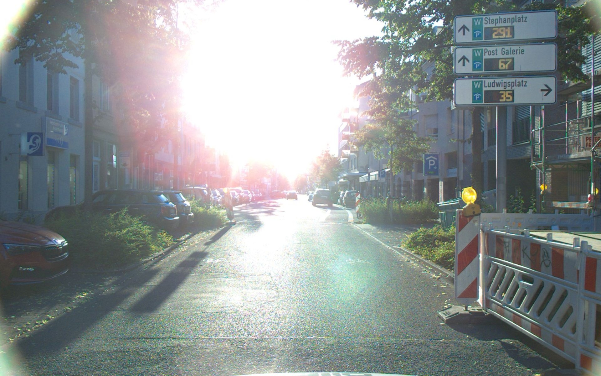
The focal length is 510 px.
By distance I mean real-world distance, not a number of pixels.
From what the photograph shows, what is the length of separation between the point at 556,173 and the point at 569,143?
304 cm

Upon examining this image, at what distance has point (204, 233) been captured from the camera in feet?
56.4

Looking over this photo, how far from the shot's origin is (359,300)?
6.99 m

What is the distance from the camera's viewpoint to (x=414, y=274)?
928 cm

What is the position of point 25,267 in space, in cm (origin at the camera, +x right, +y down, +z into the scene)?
(-384, 107, 693)

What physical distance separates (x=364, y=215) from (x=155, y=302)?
17.4 m

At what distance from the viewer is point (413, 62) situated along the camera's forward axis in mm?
12509

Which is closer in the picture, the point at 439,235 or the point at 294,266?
the point at 294,266

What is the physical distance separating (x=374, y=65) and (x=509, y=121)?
13011 mm

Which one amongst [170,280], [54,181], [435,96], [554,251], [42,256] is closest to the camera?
[554,251]

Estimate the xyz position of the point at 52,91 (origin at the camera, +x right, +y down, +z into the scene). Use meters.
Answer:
(-10.99, -3.84, 21.94)

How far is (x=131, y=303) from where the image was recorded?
275 inches

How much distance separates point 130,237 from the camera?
34.0 ft

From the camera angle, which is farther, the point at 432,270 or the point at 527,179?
the point at 527,179

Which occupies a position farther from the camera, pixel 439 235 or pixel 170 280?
pixel 439 235

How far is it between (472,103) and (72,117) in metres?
20.5

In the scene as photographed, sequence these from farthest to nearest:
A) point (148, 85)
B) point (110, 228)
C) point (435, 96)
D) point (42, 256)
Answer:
1. point (435, 96)
2. point (148, 85)
3. point (110, 228)
4. point (42, 256)

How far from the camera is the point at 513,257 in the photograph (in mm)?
5684

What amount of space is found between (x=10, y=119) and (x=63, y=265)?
12.8 metres

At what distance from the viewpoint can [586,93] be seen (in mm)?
15116

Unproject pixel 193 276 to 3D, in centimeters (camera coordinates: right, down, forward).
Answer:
(-201, 156, 911)

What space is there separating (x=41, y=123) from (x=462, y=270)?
755 inches

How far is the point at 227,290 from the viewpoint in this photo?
7808mm
